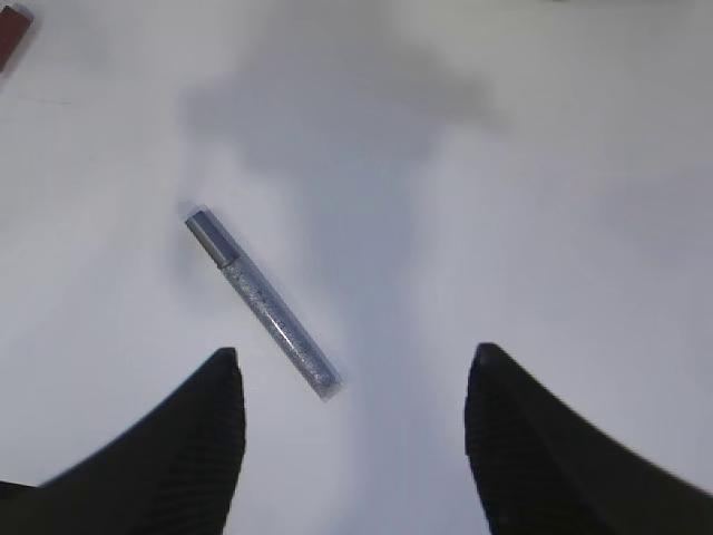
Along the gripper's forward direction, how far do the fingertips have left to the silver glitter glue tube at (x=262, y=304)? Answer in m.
approx. 0.165 m
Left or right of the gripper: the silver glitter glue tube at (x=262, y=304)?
left
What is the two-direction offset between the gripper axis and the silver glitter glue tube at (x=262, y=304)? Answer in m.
0.048 m left and 0.082 m down
